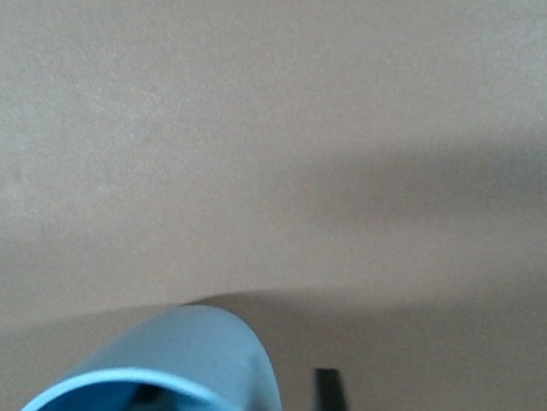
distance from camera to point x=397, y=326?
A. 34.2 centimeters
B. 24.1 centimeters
B

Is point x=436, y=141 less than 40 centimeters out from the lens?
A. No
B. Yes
B

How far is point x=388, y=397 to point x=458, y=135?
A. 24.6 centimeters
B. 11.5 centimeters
B

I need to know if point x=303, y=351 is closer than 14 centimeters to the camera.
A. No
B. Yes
A

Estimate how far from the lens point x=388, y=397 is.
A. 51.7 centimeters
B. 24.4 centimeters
B

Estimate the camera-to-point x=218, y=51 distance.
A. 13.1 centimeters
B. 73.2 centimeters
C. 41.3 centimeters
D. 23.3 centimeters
D

